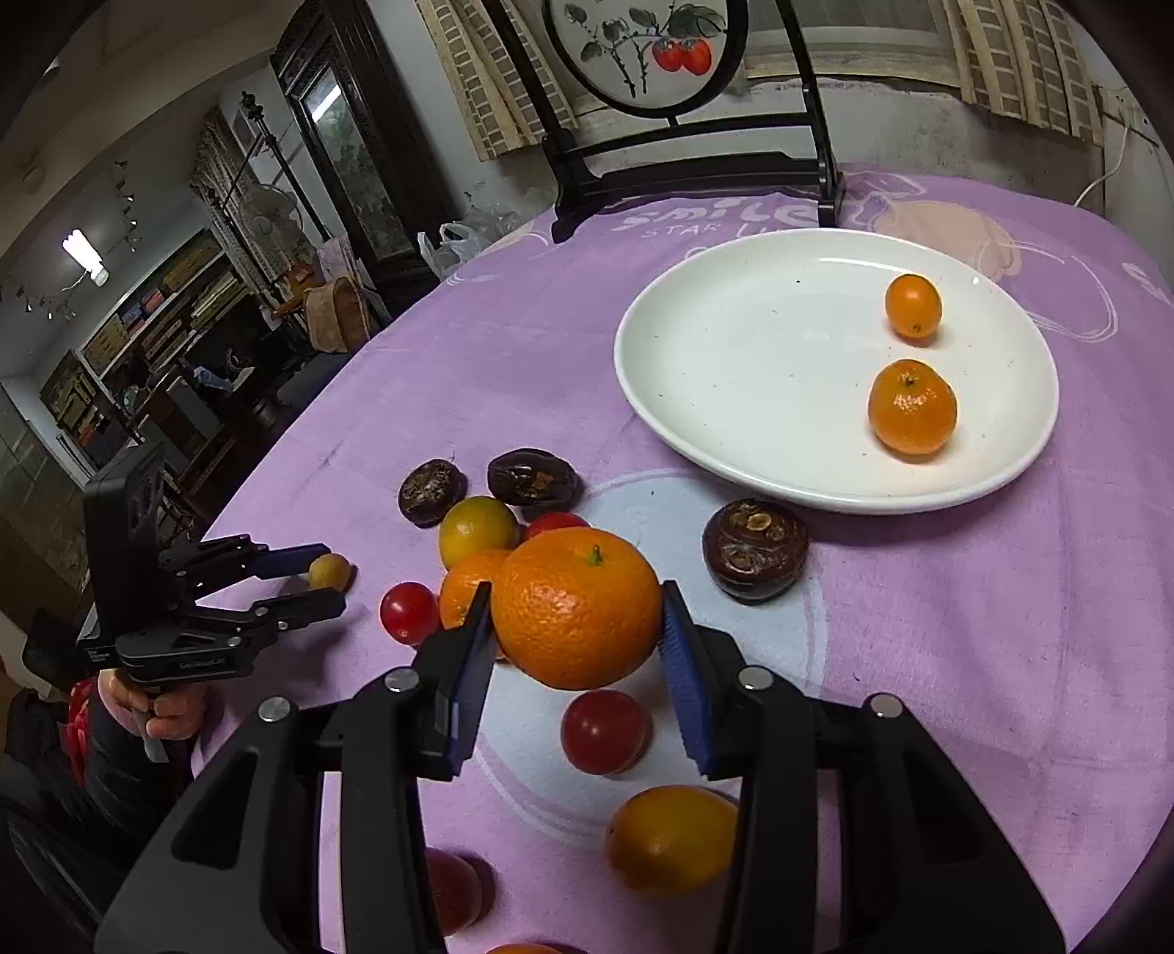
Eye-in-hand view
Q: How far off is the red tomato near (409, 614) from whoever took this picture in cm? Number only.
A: 19.1
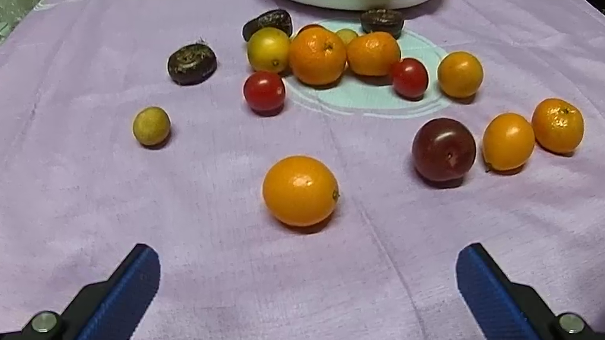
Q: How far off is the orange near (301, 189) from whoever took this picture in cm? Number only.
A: 17.7
